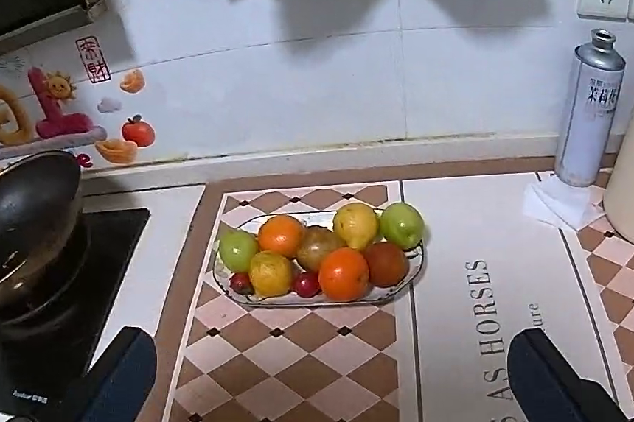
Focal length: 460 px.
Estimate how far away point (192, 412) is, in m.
0.470
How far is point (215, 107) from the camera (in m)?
0.691
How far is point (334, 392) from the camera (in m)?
0.474
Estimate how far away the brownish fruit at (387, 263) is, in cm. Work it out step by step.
Actual size ≈ 5.5 cm
Opposite edges: (382, 241), (393, 285)
Size in pixels = √((393 − 382)² + (285 − 241)²) = 45 px
Distance = focal length × actual size / size in pixels = 460 × 5.5 / 45 = 56.2 cm
